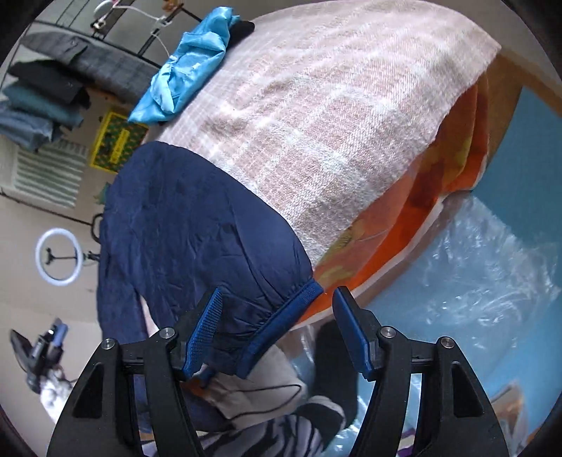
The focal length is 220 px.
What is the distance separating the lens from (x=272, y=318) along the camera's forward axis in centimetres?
10.7

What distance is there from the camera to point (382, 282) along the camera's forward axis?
316 millimetres

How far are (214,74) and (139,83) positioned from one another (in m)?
0.707

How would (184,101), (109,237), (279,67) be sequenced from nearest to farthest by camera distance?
(279,67), (109,237), (184,101)

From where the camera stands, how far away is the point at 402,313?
28.0 centimetres

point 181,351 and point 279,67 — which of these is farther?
point 279,67

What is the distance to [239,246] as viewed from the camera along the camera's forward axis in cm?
11.8

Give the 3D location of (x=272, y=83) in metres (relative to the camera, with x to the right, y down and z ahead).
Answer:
(-0.005, -0.138, 0.164)

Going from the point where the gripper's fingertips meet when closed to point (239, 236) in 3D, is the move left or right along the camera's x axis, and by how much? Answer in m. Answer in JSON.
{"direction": "left", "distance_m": 0.022}

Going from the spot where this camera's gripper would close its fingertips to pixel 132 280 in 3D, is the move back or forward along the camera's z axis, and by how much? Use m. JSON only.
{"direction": "forward", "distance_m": 0.071}

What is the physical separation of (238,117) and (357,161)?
4.98 inches

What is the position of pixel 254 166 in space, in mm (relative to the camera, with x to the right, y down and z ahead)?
(-15, -46, 141)

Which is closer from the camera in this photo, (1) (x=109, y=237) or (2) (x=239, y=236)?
(2) (x=239, y=236)

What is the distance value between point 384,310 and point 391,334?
0.277 meters

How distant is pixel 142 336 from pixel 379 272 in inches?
13.57

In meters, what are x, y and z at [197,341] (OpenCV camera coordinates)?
(-0.032, 0.043, 0.074)

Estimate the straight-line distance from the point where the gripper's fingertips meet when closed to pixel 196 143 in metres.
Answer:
0.192

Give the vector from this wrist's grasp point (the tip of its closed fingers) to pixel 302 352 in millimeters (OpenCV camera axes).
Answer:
(49, 200, 255)

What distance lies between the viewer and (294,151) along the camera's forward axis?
0.405ft

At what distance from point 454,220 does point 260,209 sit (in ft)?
1.056

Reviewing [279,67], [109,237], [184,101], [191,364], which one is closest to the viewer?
[191,364]

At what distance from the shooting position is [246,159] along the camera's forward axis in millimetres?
150

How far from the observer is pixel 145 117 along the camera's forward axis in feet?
1.067

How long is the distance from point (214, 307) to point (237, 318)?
0.063 ft

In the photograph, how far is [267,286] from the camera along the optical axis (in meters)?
0.107

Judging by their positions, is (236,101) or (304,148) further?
(236,101)

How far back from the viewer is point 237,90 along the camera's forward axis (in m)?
0.200
